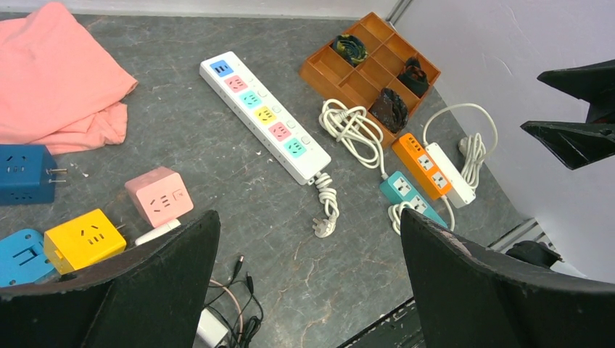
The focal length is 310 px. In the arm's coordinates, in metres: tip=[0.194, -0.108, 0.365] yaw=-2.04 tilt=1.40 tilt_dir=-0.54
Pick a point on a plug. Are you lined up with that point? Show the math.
Plug: at (28, 168)
Going straight down, the gripper lands at: (218, 303)
Error right in the image ≈ -0.249 m
Error up in the image ≈ 0.136 m
Image right, in the arm's axes = (cos(yaw), sin(yaw)) = (cos(-2.04), sin(-2.04)) = (-0.452, -0.892)
Image up, in the arm's axes = (-sin(yaw), cos(yaw)) = (0.892, -0.452)
Move = error right * image right + error up * image up = -0.249 * (-0.452, -0.892) + 0.136 * (0.892, -0.452) = (0.234, 0.161) m
New position = tip + move = (0.194, -0.108) + (0.234, 0.161) = (0.428, 0.053) m
Distance to move = sqrt(0.234^2 + 0.161^2) = 0.284 m
Lined up (within 0.02 m)? 0.284 >= 0.02, so no
